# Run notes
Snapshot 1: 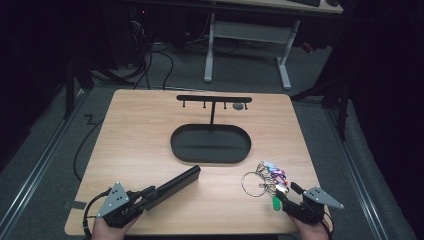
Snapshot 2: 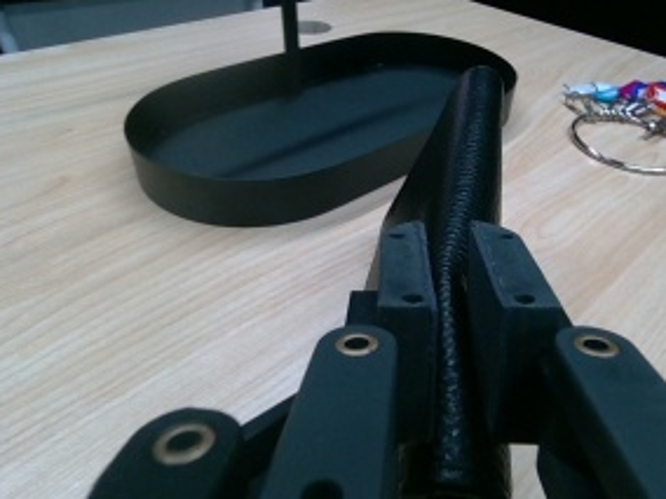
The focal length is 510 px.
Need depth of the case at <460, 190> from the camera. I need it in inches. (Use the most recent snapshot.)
Close to 6.2 in.
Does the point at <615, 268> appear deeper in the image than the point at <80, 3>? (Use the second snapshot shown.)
no
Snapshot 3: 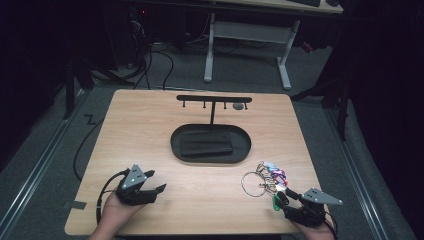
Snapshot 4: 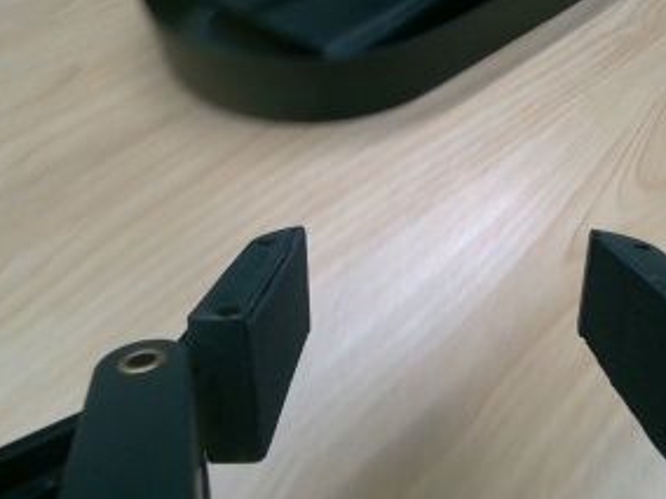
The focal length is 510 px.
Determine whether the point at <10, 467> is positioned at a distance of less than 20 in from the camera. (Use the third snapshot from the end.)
yes
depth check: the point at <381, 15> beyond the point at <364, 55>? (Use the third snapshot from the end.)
yes
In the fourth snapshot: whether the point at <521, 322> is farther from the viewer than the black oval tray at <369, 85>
no
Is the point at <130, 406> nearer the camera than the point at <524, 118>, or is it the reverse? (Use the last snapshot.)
The point at <130, 406> is closest.
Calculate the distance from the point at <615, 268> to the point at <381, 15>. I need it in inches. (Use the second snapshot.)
Close to 18.4 in.
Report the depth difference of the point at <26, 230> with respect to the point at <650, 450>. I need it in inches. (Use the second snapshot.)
It's 9.1 in deeper.
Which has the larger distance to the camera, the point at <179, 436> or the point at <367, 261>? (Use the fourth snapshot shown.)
The point at <367, 261> is the more distant one.
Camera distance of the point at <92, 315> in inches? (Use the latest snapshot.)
Somewhere near 6.5 in.
